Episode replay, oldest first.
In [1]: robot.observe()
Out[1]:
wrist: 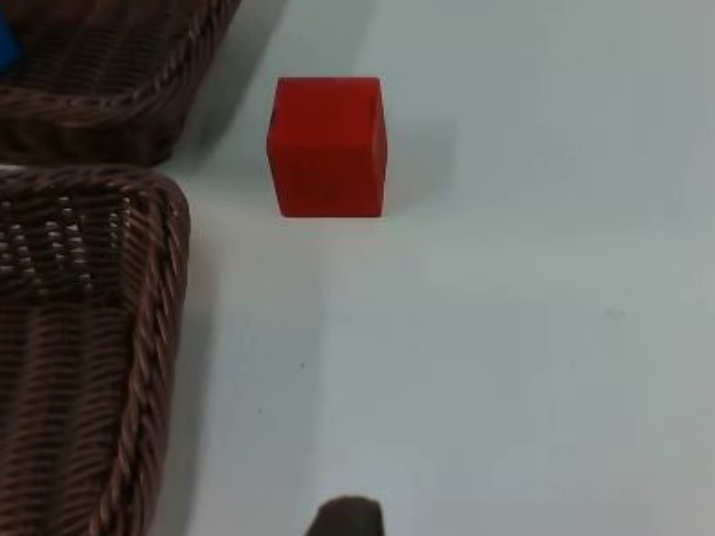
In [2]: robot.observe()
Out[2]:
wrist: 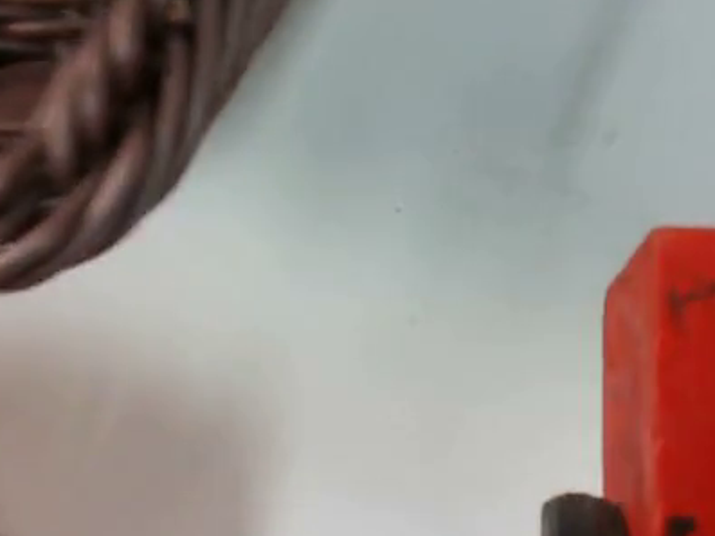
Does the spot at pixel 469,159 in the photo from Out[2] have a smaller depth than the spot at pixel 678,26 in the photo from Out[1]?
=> Yes
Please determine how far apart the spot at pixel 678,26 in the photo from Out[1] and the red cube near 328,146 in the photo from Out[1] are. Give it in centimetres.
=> 23 centimetres
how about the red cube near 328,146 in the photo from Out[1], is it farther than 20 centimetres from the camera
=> Yes
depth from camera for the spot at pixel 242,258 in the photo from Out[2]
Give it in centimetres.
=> 20 centimetres
